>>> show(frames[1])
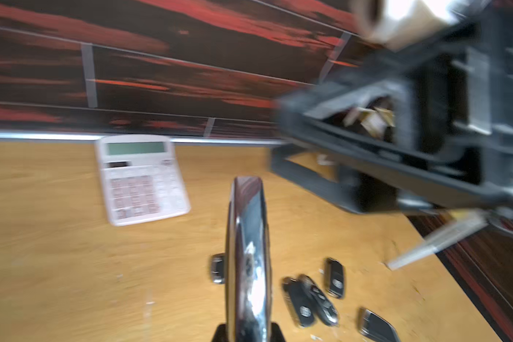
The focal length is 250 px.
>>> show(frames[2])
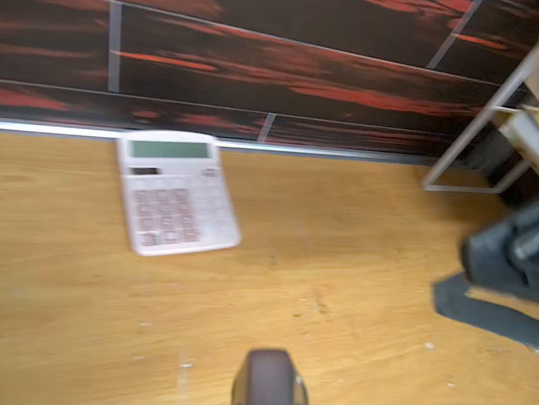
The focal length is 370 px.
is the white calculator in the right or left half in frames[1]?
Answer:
left
